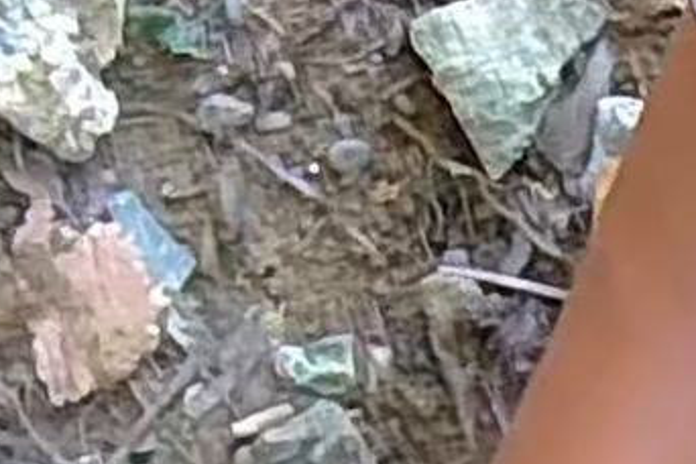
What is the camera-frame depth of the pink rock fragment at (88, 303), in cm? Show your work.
Edge pixels: (55, 207), (56, 408)
Real span across the view ≈ 7.3 cm
Apparent span = sqrt((56 - 55)^2 + (408 - 207)^2) = 201 px
Focal length ≈ 1400 px
Distance from the camera = focal length * real span / apparent span = 1400 * 7.3 / 201 = 50.8 cm
